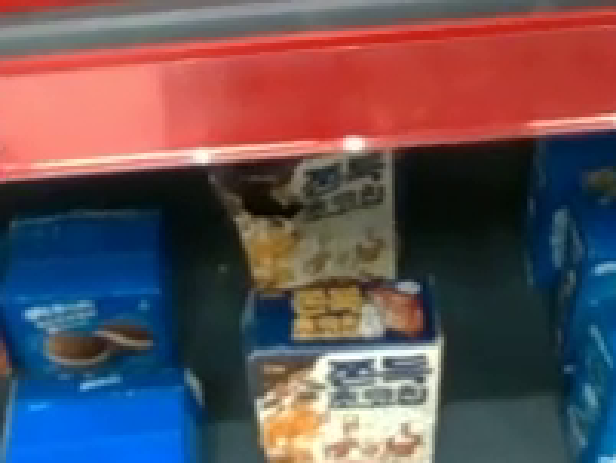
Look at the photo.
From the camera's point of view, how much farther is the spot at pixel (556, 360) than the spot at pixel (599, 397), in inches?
4.1
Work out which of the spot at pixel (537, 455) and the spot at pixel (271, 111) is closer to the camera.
spot at pixel (271, 111)
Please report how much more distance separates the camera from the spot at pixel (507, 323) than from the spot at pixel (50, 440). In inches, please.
5.4
